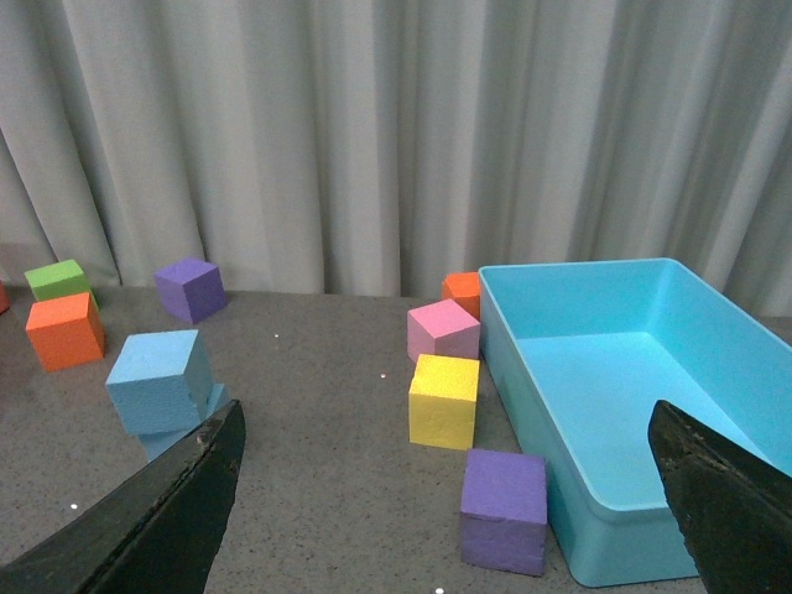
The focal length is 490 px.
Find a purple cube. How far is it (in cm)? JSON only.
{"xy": [504, 489], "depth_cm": 35.0}
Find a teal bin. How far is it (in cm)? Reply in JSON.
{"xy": [589, 340], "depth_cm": 60.9}
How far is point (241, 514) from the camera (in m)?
0.403
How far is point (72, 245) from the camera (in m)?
0.697
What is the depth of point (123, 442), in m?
0.472
